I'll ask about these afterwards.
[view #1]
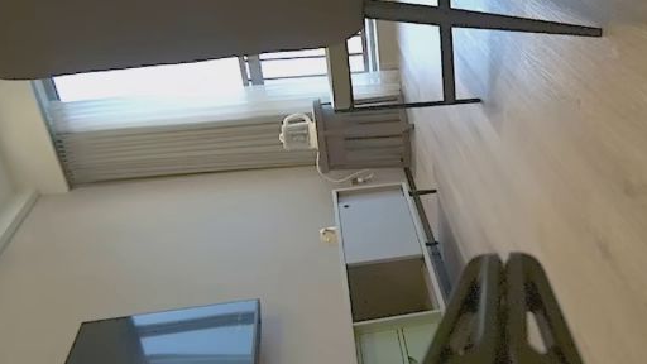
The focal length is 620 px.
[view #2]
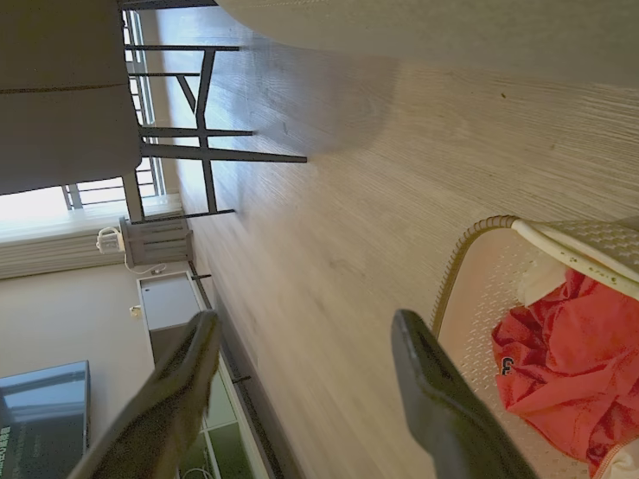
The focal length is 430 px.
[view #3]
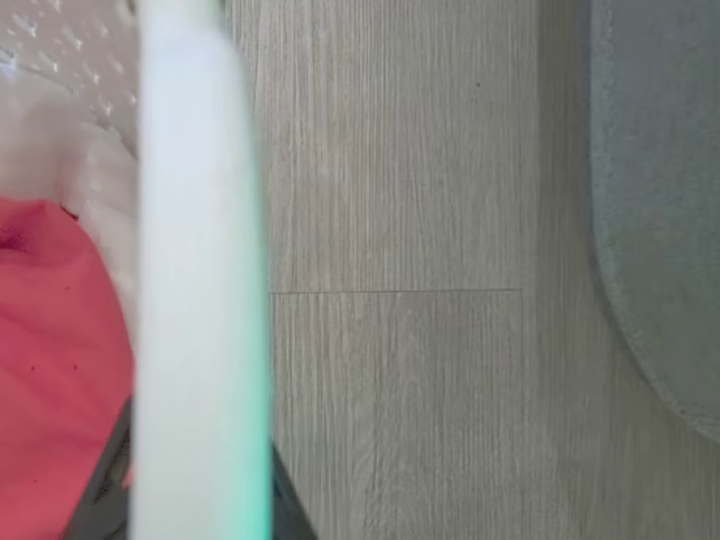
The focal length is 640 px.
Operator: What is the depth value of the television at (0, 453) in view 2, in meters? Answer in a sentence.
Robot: The television at (0, 453) in view 2 appears at a camera distance of 1.82 metres.
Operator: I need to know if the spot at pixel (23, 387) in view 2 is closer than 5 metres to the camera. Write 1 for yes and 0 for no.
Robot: 1
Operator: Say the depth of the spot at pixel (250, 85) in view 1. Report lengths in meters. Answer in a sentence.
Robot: Relative to the camera, the spot at pixel (250, 85) in view 1 sits at a depth of 3.45 metres.
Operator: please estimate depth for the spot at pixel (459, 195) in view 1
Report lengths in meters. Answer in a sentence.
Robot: Looking through the camera, the spot at pixel (459, 195) in view 1 is about 2.36 metres away.
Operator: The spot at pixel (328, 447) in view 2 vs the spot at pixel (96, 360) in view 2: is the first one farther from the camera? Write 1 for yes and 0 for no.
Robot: 0
